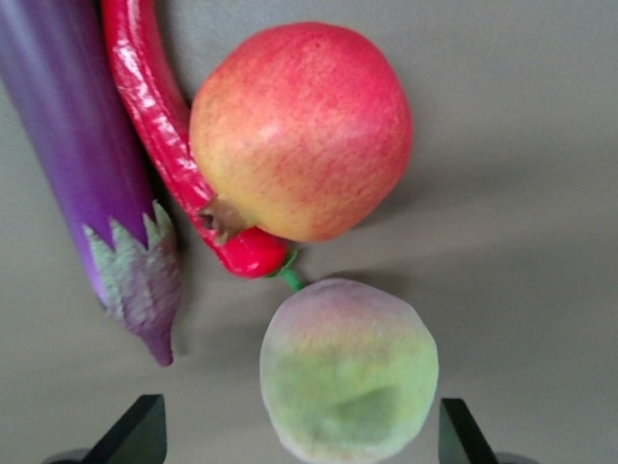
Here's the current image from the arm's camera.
The point at (13,272) and the point at (140,420): which is further from the camera? The point at (13,272).
I want the one farther from the camera, the point at (247,417) or the point at (610,10). The point at (247,417).
Checking: how far is the point at (316,456) from the point at (13,272)? 17.3cm.
camera to the point at (535,111) distance pls 21.1cm.
